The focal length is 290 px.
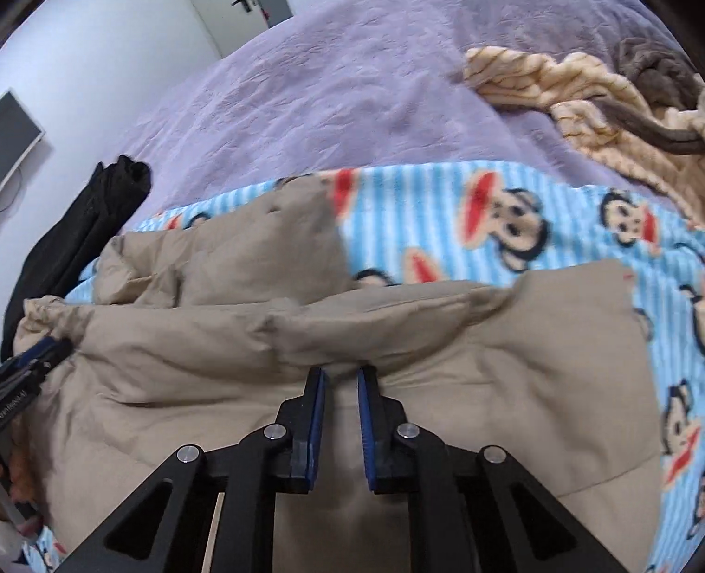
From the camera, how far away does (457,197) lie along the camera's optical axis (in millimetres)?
195

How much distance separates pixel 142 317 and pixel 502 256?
231 millimetres

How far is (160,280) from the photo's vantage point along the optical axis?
157mm

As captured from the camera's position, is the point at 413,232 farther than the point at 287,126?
No

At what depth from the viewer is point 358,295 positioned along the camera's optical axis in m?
0.125

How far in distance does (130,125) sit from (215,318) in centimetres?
97.6

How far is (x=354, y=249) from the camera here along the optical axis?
0.594 feet

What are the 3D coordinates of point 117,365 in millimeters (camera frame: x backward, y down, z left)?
(-123, 46, 143)

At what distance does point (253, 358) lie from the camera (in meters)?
0.117

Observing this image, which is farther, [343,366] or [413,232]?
[413,232]

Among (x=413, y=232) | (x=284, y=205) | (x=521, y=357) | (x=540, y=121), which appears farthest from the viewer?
(x=540, y=121)

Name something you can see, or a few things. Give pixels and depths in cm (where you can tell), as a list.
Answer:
- puffy tan padded jacket (302, 350): 11.6 cm
- cream cable-knit throw (580, 95)

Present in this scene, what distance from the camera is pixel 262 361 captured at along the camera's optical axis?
0.119m

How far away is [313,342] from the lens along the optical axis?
0.113 m

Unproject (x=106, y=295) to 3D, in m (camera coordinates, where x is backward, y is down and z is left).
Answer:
(-0.159, 0.004, 0.190)

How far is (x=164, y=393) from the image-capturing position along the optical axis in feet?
0.406

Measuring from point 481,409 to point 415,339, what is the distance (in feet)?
0.140

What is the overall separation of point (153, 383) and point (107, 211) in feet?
1.070
